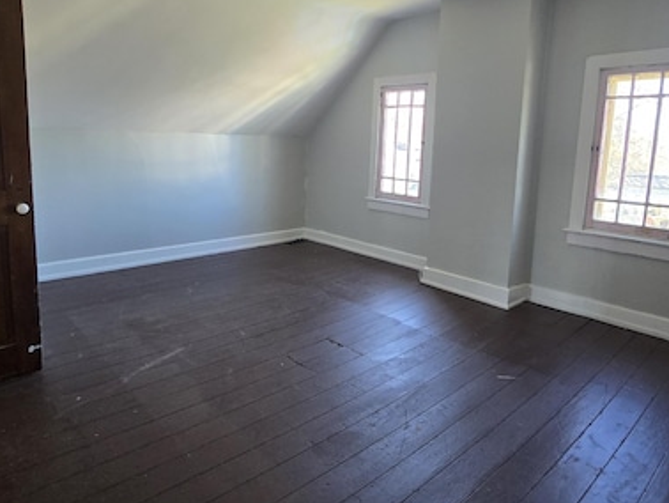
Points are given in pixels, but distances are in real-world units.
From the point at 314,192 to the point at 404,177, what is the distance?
4.67 ft

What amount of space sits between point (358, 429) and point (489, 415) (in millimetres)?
671

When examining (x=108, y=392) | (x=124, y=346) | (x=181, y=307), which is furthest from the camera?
(x=181, y=307)

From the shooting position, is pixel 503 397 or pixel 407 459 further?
pixel 503 397

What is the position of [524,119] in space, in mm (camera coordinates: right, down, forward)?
(1472, -1035, 3546)

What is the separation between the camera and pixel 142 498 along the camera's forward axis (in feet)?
5.92

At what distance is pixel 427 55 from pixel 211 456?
12.9 ft

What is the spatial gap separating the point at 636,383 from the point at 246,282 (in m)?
3.00

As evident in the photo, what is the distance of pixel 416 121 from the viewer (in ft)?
15.6

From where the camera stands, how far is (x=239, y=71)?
13.9 feet

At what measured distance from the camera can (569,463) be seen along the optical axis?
2076 millimetres

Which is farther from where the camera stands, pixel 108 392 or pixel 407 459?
pixel 108 392

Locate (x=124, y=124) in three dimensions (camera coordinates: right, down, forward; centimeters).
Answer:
(-199, -121, 430)

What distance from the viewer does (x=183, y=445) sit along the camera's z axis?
2103mm

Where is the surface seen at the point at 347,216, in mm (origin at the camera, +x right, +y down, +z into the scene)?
(156, -439, 5582)

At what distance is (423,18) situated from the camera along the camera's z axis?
4374 mm

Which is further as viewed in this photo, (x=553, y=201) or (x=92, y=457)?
(x=553, y=201)

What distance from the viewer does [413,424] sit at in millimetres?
2304

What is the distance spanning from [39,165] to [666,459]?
4662mm

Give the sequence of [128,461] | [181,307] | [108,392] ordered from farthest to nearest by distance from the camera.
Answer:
[181,307], [108,392], [128,461]

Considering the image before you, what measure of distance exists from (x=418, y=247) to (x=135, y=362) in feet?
9.94

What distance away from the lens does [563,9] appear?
136 inches

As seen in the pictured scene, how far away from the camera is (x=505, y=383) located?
8.81ft
